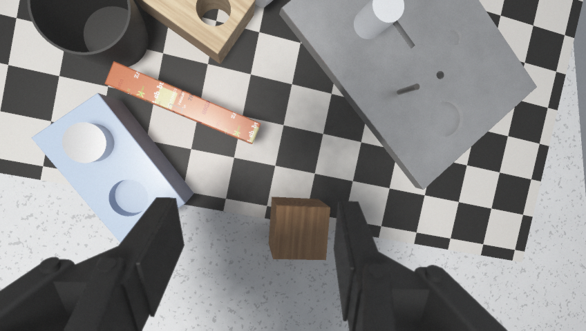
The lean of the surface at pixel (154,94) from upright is 90°.
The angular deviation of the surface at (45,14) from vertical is 2°.
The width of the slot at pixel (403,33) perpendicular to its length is 5 mm.
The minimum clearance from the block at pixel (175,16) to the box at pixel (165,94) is 37 mm.
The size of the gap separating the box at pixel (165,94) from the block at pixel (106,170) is 9 mm.
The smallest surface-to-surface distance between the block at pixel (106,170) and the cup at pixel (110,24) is 21 mm.
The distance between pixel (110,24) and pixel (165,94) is 96 mm.
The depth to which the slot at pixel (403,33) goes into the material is 8 mm.
